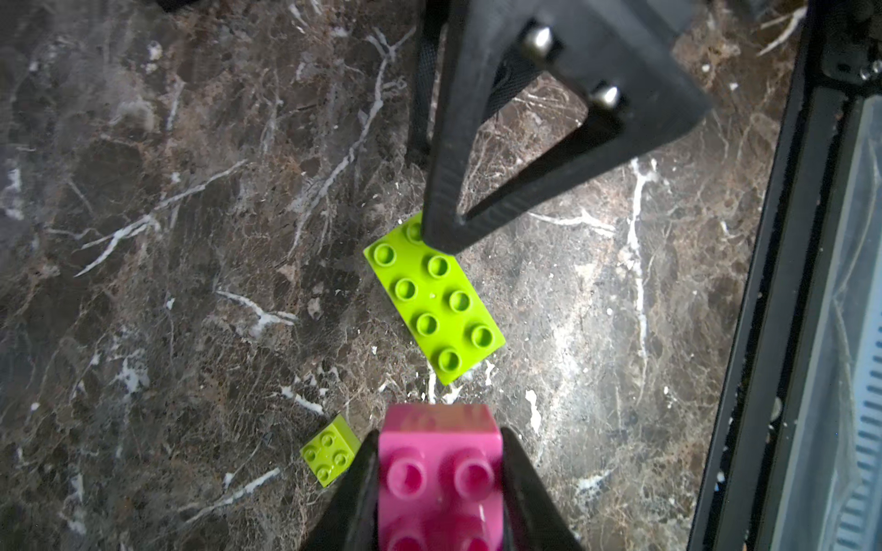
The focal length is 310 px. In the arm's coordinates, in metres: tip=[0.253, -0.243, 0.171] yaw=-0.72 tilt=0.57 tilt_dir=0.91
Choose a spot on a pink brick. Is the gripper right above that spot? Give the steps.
Pink brick: pixel (439, 508)
Where the gripper would land: (433, 442)
Error right in the image ≈ 0.002 m
Error up in the image ≈ -0.006 m
Image right, in the arm's axes = (cos(yaw), sin(yaw)) = (cos(-0.72), sin(-0.72)) = (0.752, -0.659)
Image up, in the arm's axes = (-sin(yaw), cos(yaw)) = (0.659, 0.752)
Move = error right × image right + error up × image up = 0.002 × (0.752, -0.659) + (-0.006) × (0.659, 0.752) = (-0.002, -0.006) m
Goal = tip + move = (0.253, -0.243) + (-0.002, -0.006) = (0.251, -0.249) m
Distance to move = √((-0.002)² + (-0.006)²) = 0.006 m
Lined up (within 0.02 m)? 0.006 < 0.02, so yes
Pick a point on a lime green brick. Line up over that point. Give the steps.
Lime green brick: pixel (433, 295)
Where the gripper would land: (433, 442)
Error right in the image ≈ -0.001 m
Error up in the image ≈ 0.043 m
Image right, in the arm's axes = (cos(yaw), sin(yaw)) = (cos(-0.72), sin(-0.72)) = (0.752, -0.659)
Image up, in the arm's axes = (-sin(yaw), cos(yaw)) = (0.659, 0.752)
Move = error right × image right + error up × image up = -0.001 × (0.752, -0.659) + 0.043 × (0.659, 0.752) = (0.028, 0.033) m
Goal = tip + move = (0.253, -0.243) + (0.028, 0.033) = (0.281, -0.210) m
Distance to move = √(0.028² + 0.033²) = 0.043 m
Lined up before moving (within 0.02 m)? 0.043 ≥ 0.02, so no
